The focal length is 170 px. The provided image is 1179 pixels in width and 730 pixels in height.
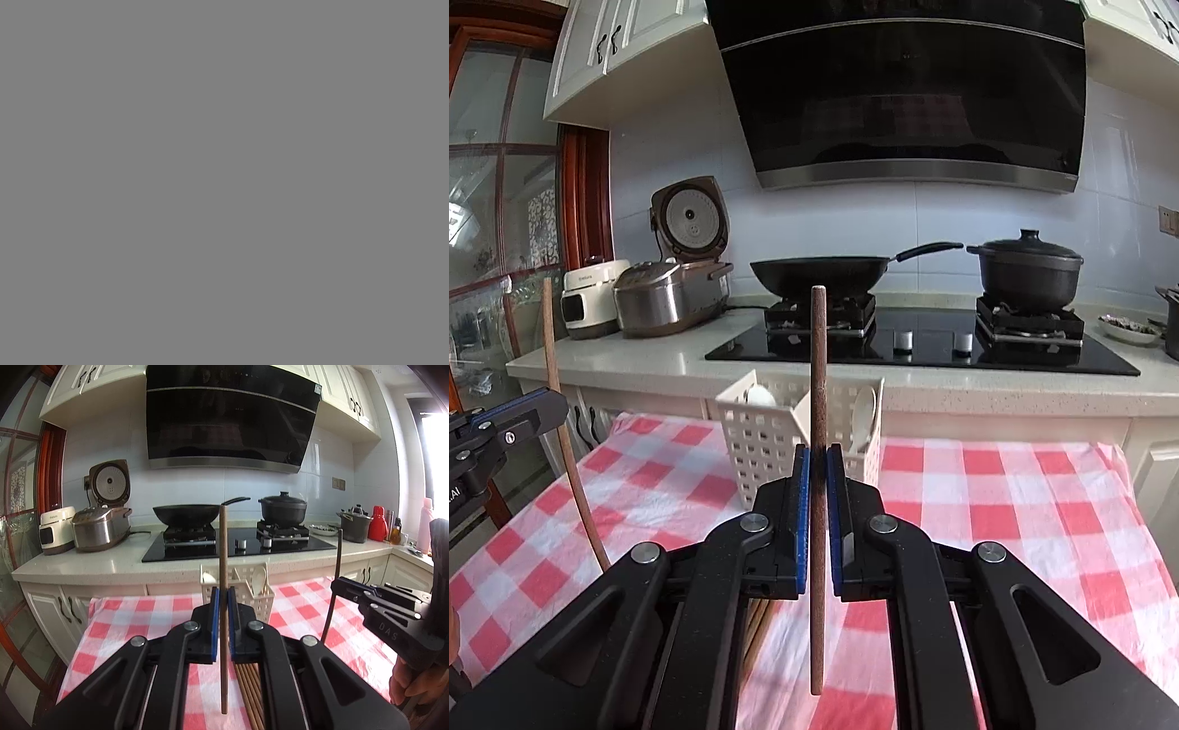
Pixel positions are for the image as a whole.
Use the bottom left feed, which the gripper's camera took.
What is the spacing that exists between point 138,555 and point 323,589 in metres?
0.683

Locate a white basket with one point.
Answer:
(238,589)

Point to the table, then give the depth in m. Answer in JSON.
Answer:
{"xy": [146, 618], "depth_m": 0.404}

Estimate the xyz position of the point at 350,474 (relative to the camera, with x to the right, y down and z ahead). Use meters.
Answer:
(1.163, -0.691, 1.153)

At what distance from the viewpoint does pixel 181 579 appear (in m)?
0.483

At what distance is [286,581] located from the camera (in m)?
0.581

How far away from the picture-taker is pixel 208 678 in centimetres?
25.1

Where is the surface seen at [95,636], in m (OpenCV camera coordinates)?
(-0.319, 0.216, 0.304)

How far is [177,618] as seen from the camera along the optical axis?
16.27 inches

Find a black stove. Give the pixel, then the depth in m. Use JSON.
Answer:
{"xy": [238, 548], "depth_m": 0.620}

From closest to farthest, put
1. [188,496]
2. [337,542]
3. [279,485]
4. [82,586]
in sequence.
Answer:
[82,586] < [337,542] < [188,496] < [279,485]

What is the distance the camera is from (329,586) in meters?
0.543

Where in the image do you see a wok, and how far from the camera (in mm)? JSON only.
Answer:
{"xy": [186, 514], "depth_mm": 633}

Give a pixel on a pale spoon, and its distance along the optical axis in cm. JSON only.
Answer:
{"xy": [258, 577], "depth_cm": 39.4}

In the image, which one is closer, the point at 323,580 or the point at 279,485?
the point at 323,580

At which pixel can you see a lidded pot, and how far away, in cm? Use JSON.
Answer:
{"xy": [282, 510], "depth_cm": 72.9}

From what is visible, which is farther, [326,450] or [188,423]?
[326,450]

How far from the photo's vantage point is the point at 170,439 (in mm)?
722

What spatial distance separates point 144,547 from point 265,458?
80.5 cm

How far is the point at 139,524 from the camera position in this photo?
983mm

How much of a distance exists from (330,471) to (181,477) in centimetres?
116.4

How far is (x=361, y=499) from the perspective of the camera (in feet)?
3.741

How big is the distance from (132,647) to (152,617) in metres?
0.403
